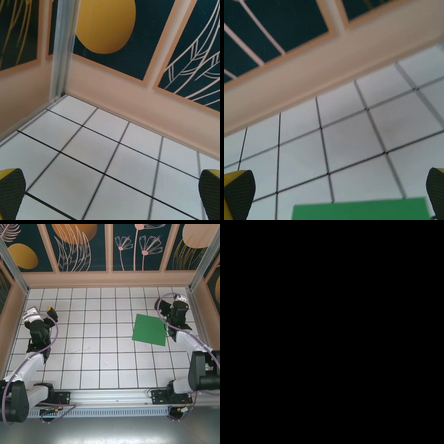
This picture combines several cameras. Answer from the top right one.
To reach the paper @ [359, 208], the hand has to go right.
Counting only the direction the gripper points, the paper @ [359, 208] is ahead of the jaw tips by 9.7 centimetres.
